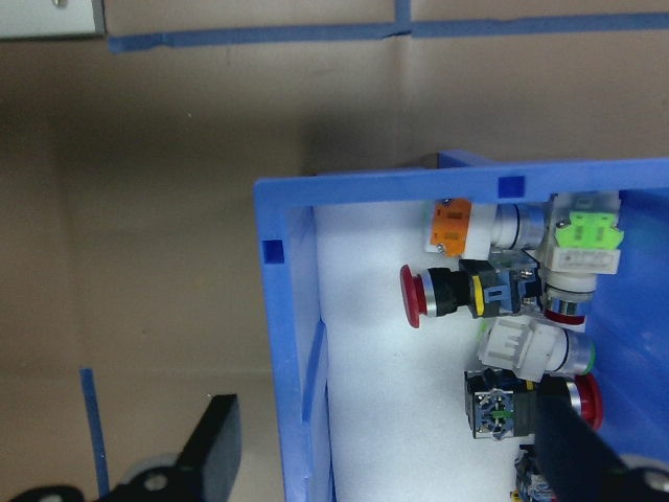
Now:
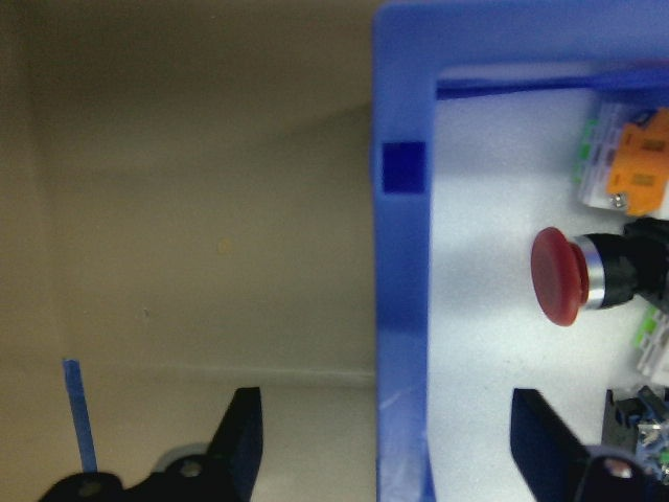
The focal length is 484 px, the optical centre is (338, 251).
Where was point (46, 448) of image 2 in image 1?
[66, 437]
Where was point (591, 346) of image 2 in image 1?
[448, 342]
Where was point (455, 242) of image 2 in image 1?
[351, 274]
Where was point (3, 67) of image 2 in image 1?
[39, 162]
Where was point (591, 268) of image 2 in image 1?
[426, 290]
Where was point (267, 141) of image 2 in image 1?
[225, 208]
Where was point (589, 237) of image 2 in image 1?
[428, 270]
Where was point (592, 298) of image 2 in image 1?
[429, 310]
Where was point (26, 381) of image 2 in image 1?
[52, 385]
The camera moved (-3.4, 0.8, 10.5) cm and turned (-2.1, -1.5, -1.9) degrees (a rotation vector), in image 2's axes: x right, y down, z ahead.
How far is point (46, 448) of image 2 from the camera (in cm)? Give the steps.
Same point in image 1: (66, 437)
Lens distortion: small
Without the rotation = (66, 437) rotated by (2.1, 1.5, 1.9) degrees = (80, 406)
Parallax in y = 406 - 448 = -42 px
Pixels from centre = 406 - 251 = 155 px
Depth = (focal length * move down - pixels from centre * move ahead) / parallax = (484 * 0.8 - 155 * 10.5) / (-42) = (387.2 - 1627.5) / (-42) = -1240.3 / (-42) = 29.5 cm
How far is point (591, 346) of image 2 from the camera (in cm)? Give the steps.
Same point in image 1: (448, 342)
Lens distortion: small
Without the rotation = (448, 342) rotated by (2.1, 1.5, 1.9) degrees = (458, 328)
Parallax in x = 458 - 591 = -133 px
Pixels from centre = 458 - 338 = 120 px
Depth = (focal length * move right - pixels from centre * move ahead) / parallax = (484 * (-3.4) - 120 * 10.5) / (-133) = (-1645.6 - 1260) / (-133) = -2905.6 / (-133) = 21.8 cm
